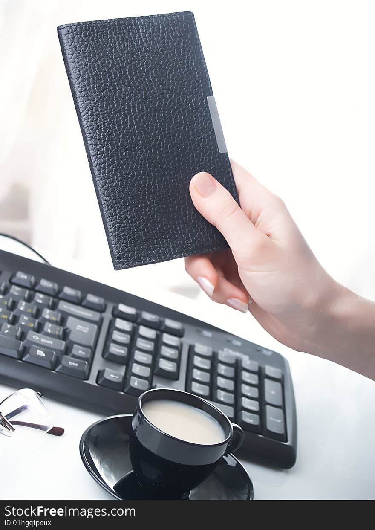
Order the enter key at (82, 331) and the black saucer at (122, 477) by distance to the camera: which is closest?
The black saucer
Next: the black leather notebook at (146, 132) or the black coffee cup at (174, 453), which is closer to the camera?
The black coffee cup
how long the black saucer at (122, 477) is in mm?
120 mm
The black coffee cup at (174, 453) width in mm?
68 mm
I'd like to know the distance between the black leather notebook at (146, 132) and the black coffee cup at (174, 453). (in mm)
245 mm
